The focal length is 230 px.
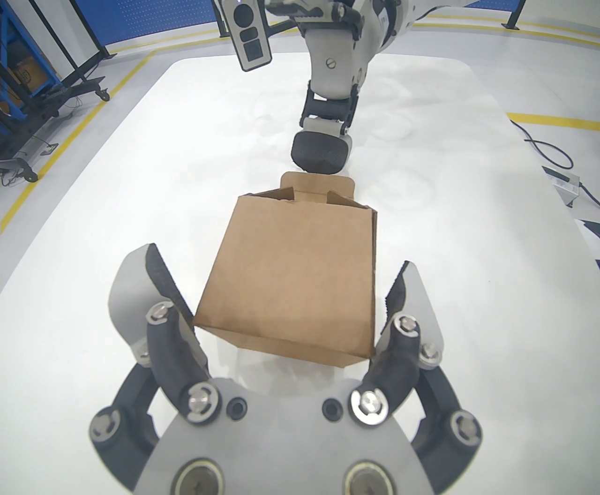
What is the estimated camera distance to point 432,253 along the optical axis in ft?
0.658

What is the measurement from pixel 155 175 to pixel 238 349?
0.241m

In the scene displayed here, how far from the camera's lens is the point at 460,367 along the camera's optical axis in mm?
153

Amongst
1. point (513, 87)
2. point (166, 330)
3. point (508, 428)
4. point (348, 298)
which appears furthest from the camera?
point (513, 87)

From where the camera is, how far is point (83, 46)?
2258 mm

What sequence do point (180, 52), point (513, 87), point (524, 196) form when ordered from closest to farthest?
point (524, 196), point (513, 87), point (180, 52)

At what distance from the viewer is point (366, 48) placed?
0.174 meters

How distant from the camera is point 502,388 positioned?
14.3 cm

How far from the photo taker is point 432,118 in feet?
1.002

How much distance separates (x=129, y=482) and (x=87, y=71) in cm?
388.2

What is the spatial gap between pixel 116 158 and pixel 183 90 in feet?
0.612

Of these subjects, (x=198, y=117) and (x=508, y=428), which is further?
(x=198, y=117)

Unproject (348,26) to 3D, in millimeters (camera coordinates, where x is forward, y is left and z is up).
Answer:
(147, -44, 157)

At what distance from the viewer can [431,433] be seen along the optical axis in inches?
2.46

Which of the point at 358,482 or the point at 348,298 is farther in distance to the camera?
the point at 348,298

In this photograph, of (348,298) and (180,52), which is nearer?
(348,298)

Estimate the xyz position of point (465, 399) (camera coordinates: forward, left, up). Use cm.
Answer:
(14.3, -12.1, -10.0)

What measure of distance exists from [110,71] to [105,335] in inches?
133.43

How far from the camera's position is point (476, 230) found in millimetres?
210

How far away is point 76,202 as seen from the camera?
0.265 m

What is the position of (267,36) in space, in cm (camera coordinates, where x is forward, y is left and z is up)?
(20.7, 1.8, 20.9)

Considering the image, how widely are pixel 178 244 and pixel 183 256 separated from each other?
0.052 feet

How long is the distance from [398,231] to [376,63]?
384mm
